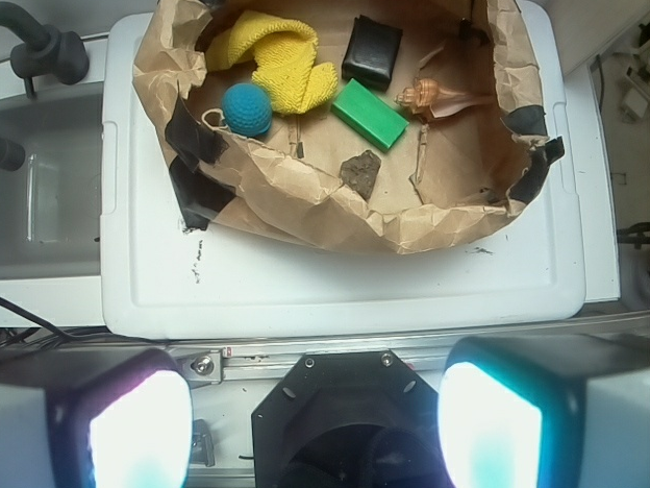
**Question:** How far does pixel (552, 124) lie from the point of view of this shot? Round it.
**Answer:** Along the camera's viewing axis, pixel (552, 124) is 32 cm out.

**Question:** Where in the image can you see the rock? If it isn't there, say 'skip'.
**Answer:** (360, 172)

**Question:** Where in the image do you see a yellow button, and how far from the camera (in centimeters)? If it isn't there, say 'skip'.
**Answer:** skip

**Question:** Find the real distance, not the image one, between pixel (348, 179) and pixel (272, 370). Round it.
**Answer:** From pixel (348, 179) to pixel (272, 370) it is 17 cm.

